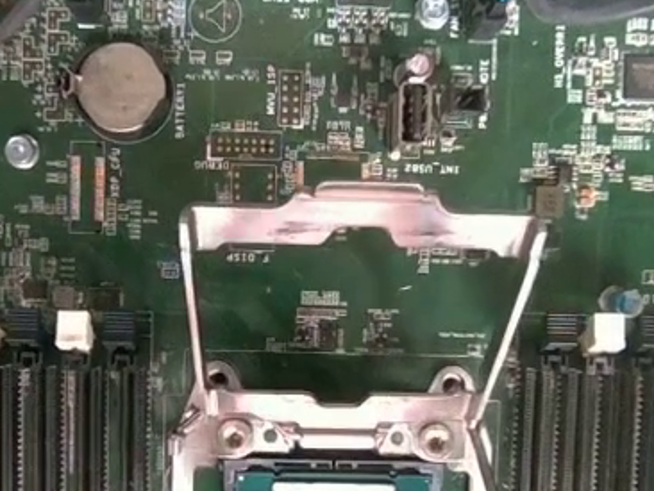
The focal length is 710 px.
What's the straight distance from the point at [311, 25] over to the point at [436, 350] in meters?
Approx. 0.084 metres

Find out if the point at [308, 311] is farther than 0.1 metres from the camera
Yep

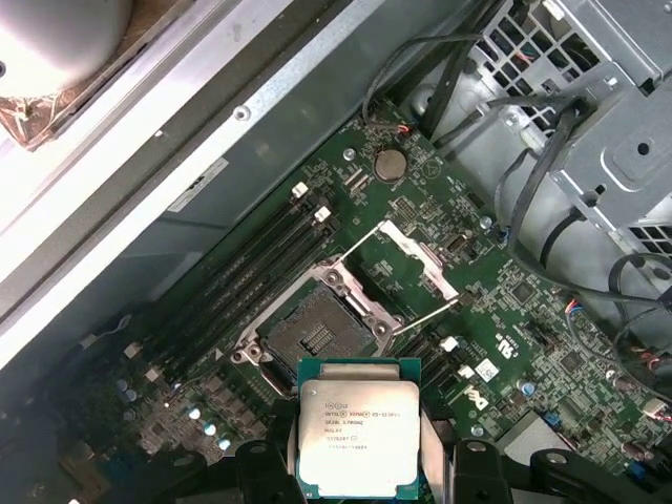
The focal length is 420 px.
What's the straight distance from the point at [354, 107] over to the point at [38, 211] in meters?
Approx. 0.235 metres

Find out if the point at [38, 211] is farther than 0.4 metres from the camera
Nope

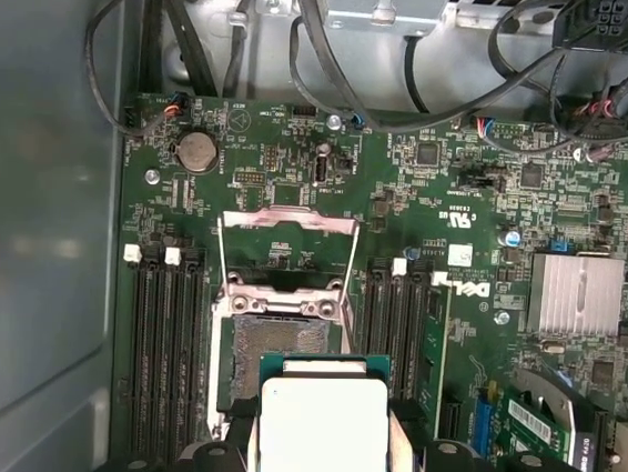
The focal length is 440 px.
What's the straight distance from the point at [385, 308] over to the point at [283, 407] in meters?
Approx. 0.112 metres

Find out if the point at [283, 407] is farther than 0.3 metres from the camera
Nope

